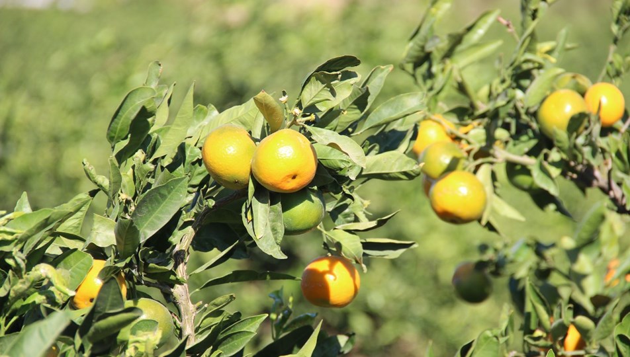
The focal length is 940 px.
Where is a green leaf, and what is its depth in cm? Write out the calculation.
Location: (247, 277)
Edges: (194, 291), (298, 278)
Size in pixels = sqrt((298 - 194)^2 + (291 - 278)^2) = 105 px
Physical size: about 10.4 cm
Depth = focal length * physical size / size in pixels = 940 * 10.4 / 105 = 93.1 cm
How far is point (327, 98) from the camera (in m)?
0.857
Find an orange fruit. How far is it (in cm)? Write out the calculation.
Location: (284, 161)
Edges: (253, 175), (314, 149)
Size in pixels = sqrt((314 - 253)^2 + (175 - 149)^2) = 66 px
Physical size: about 5.9 cm
Depth = focal length * physical size / size in pixels = 940 * 5.9 / 66 = 84.0 cm
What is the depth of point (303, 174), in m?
0.838
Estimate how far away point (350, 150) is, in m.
0.854
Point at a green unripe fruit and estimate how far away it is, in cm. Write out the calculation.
Location: (302, 211)
Edges: (284, 233), (319, 191)
Size in pixels = sqrt((319 - 284)^2 + (233 - 191)^2) = 55 px
Physical size: about 5.1 cm
Depth = focal length * physical size / size in pixels = 940 * 5.1 / 55 = 87.2 cm
